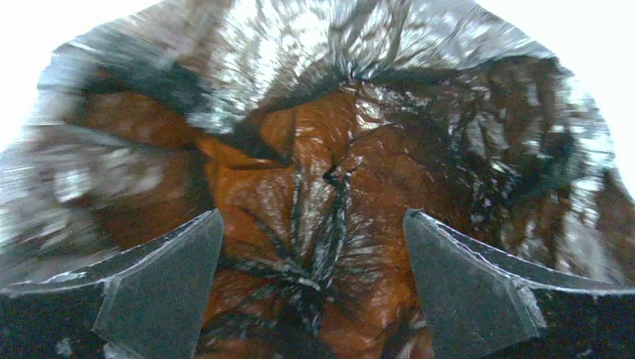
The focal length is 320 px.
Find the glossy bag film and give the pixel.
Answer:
(322,143)

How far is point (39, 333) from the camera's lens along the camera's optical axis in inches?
2.17

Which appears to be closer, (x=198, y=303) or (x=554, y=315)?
(x=554, y=315)

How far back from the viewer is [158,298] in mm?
90

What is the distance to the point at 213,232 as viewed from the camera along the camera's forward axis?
0.137 metres

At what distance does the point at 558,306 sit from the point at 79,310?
8.6 cm

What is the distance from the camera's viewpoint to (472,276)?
0.282 feet

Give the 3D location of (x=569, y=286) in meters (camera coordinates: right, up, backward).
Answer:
(0.049, -0.020, -0.062)

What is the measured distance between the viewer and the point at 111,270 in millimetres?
80

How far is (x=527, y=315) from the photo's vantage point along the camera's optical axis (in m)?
0.064

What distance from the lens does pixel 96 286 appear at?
66 mm

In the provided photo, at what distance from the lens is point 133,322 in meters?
0.078

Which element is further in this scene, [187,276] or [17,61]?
[17,61]

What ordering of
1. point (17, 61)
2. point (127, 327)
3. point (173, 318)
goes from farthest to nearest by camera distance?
point (17, 61) → point (173, 318) → point (127, 327)

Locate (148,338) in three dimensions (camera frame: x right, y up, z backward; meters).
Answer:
(-0.044, -0.042, -0.085)

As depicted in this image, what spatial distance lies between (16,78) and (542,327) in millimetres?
406

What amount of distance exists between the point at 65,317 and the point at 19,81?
1.144 ft

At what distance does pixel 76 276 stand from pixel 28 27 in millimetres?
279
